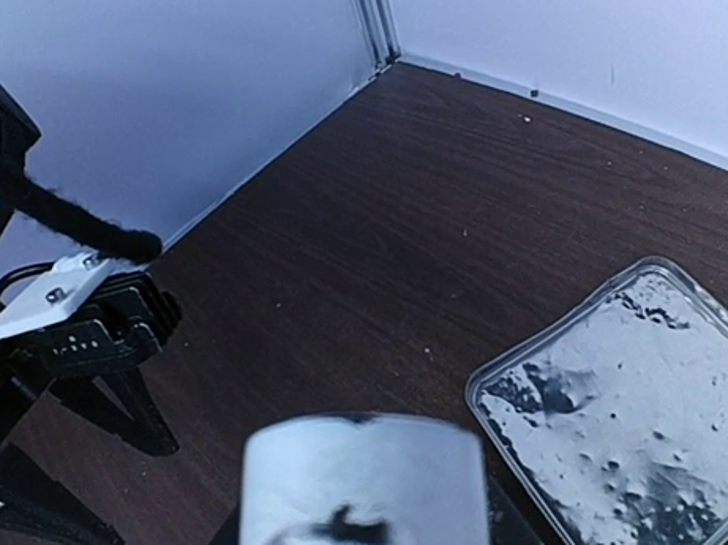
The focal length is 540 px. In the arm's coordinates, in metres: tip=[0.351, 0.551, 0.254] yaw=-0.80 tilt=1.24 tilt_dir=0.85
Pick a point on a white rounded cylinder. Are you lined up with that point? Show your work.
White rounded cylinder: pixel (364, 506)
Going straight down, the gripper lands at: (374, 500)
Gap right in the image: about 0.004 m
Gap up in the image: about -0.008 m
Image right, in the arm's axes = (cos(yaw), sin(yaw)) = (cos(-0.80), sin(-0.80)) = (0.697, -0.717)
Image up, in the arm's axes = (-sin(yaw), cos(yaw)) = (0.717, 0.697)
Move = gap right * image right + gap up * image up = 0.004 * (0.697, -0.717) + (-0.008) * (0.717, 0.697) = (-0.003, -0.008) m
New position = tip + move = (0.351, 0.551) + (-0.003, -0.008) = (0.348, 0.543) m
Distance to move = sqrt((-0.003)^2 + (-0.008)^2) = 0.009 m
Lined up (within 0.02 m)? 0.009 < 0.02, so yes
